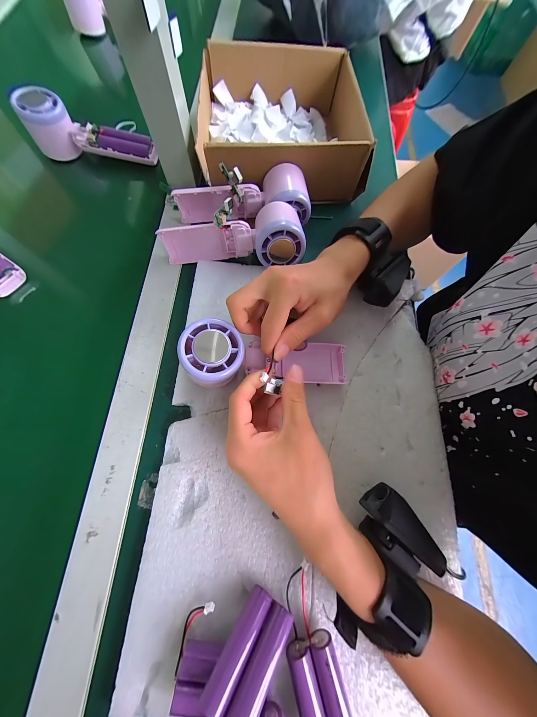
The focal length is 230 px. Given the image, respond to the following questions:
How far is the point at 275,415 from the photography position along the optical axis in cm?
22.5

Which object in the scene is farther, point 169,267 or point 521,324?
point 169,267

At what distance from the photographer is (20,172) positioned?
50.2cm

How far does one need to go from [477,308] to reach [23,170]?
85.1cm

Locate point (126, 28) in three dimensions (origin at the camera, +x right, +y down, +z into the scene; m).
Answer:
(-0.119, -0.276, 0.195)

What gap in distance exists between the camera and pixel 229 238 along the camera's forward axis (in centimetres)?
27.7

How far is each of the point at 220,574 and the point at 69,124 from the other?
56.7 cm

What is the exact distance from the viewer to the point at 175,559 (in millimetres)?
198

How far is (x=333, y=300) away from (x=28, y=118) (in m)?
0.449

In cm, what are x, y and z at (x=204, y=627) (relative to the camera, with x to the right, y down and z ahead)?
(-5.1, 21.4, 18.6)

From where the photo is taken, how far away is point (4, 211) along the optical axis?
1.670ft

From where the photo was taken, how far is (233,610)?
192 millimetres

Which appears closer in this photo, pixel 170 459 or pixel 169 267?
pixel 170 459

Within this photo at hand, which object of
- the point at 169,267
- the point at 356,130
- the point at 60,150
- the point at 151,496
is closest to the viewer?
the point at 151,496

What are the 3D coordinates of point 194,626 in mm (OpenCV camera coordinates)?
(-59, 212, 185)

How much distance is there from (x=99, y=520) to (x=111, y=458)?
5.3 cm

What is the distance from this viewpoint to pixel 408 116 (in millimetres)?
1001

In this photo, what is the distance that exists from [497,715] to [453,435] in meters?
0.185

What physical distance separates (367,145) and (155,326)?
32.6 cm

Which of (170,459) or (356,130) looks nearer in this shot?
(170,459)

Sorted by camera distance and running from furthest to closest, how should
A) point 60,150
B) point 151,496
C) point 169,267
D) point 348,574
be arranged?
point 60,150 > point 169,267 > point 151,496 > point 348,574

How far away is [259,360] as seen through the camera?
22.9 centimetres

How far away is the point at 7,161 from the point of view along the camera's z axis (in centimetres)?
48.6
